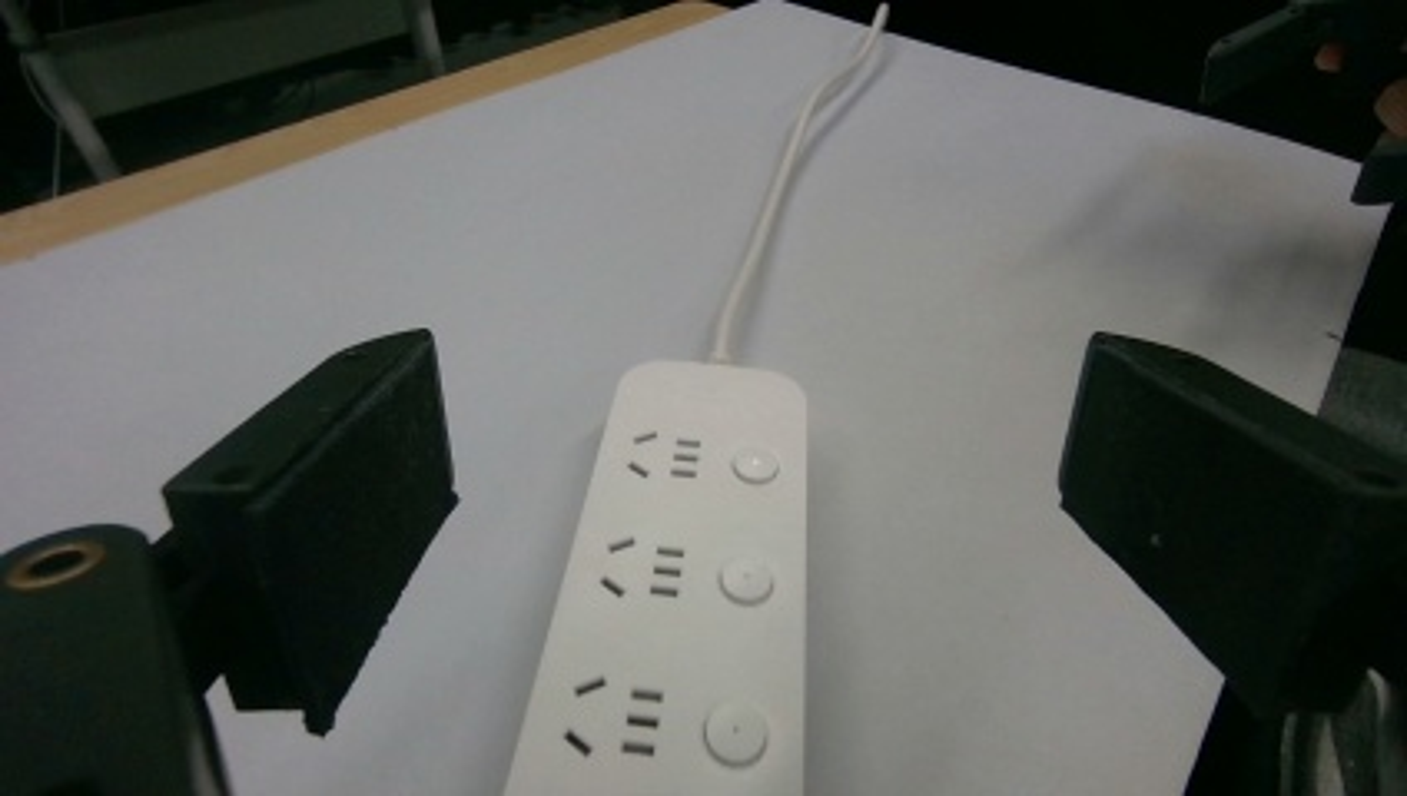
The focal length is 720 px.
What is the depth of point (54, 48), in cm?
122.4
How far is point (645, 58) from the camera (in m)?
0.578
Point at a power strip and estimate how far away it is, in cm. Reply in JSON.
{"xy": [665, 708], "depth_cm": 17.8}
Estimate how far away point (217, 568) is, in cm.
6.3
